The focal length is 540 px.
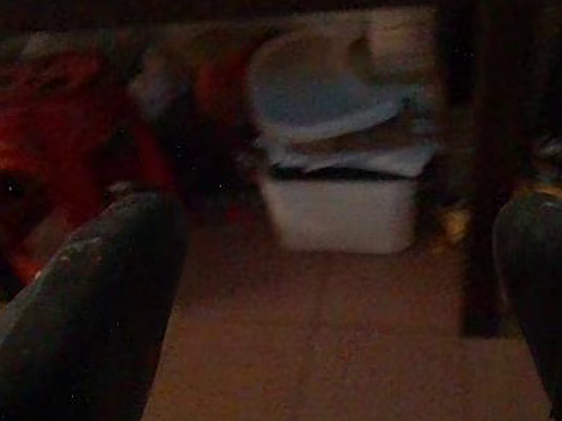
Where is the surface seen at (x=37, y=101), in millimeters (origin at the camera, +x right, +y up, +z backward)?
(-408, 183, -931)

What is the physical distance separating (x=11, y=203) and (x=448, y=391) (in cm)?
88.1

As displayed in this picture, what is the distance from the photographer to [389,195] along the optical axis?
3.241ft

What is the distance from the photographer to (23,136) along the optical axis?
92.3cm

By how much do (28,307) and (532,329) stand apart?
0.242 ft

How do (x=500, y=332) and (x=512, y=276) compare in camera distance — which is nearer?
(x=512, y=276)

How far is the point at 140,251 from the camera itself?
80mm

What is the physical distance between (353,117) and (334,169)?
10.1 cm

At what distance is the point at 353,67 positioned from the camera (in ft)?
3.702

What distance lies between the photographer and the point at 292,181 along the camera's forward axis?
3.347ft

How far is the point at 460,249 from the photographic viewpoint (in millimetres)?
1101

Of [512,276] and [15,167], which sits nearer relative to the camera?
[512,276]

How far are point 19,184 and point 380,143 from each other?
28.05 inches

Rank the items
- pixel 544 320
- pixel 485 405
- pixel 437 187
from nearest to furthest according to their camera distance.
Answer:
pixel 544 320, pixel 485 405, pixel 437 187

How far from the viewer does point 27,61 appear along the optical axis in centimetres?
107.5

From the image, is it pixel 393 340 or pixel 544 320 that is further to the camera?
pixel 393 340

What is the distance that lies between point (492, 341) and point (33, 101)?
2.893 ft

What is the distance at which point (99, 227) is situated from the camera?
0.082 meters

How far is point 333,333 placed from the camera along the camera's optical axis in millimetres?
1005

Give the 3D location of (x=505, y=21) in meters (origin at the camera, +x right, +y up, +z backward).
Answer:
(0.233, 0.196, -0.544)

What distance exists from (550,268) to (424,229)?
106.2 cm

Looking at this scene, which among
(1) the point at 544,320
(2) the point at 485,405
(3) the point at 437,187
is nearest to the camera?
(1) the point at 544,320

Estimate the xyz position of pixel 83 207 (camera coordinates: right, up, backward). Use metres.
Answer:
(-0.351, 0.007, -0.993)
